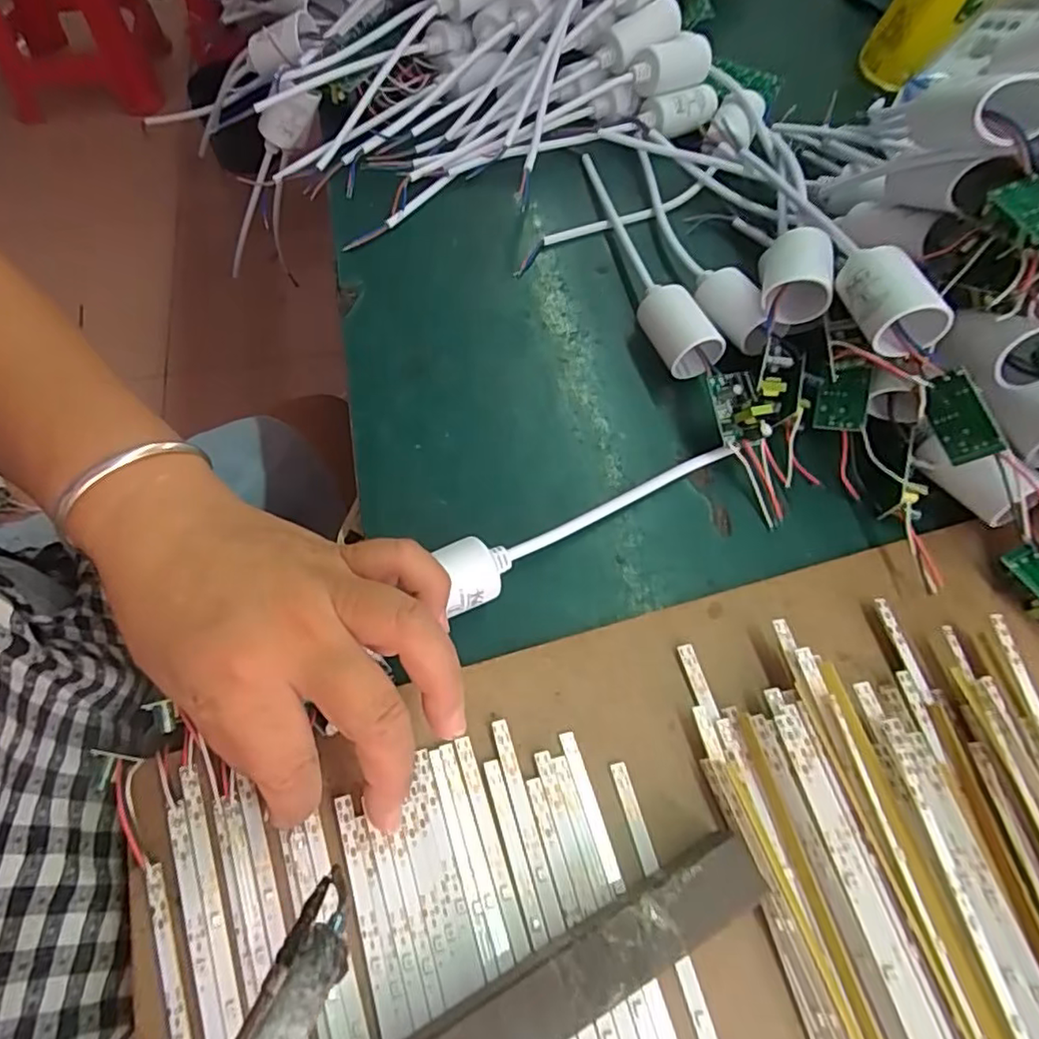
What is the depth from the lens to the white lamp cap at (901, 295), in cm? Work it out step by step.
Edges: (853, 250), (932, 351)
Actual size across the view ≈ 5.4 cm
Size in pixels = √((932 - 853)² + (351 - 250)²) = 128 px
Focal length ≈ 610 px
Distance = focal length · actual size / size in pixels = 610 · 5.4 / 128 = 25.7 cm
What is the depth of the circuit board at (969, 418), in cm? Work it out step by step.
Edges: (936, 377), (980, 459)
Actual size across the view ≈ 3.9 cm
Size in pixels = √((980 - 936)² + (459 - 377)²) = 93 px
Distance = focal length · actual size / size in pixels = 610 · 3.9 / 93 = 25.6 cm
